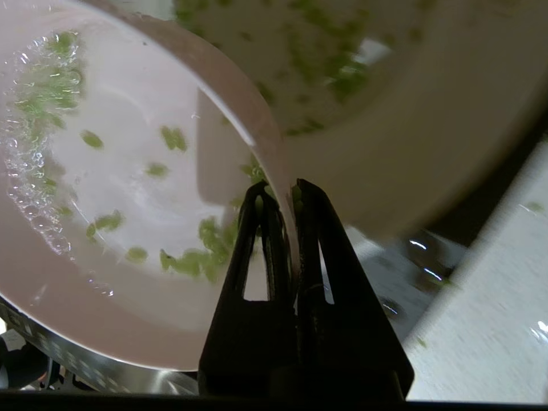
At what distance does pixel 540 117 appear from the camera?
0.249m

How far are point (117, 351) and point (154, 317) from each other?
0.079 feet

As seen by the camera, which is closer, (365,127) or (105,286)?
(105,286)

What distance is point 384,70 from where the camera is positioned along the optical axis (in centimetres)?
26.2

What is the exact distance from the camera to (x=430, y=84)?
0.260 metres

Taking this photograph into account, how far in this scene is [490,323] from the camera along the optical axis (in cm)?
31.7

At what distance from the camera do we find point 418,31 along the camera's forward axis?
0.245 metres

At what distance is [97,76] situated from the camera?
15.1 cm

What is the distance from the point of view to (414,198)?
295 mm

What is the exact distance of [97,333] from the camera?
18.3 cm

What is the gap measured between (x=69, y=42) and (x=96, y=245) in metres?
0.106

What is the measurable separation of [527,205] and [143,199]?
0.865 feet

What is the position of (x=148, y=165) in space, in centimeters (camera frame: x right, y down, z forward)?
(-6.0, -1.9, 17.2)

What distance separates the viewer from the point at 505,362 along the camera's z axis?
328 millimetres

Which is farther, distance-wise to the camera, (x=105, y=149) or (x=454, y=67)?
(x=454, y=67)

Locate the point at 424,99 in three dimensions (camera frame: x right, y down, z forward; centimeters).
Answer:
(10.4, -7.5, 26.4)

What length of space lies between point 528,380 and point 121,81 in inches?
15.36

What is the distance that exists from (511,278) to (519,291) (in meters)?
0.013

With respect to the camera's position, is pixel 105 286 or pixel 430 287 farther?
pixel 430 287

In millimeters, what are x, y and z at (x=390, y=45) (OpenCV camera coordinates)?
(78, -107, 252)
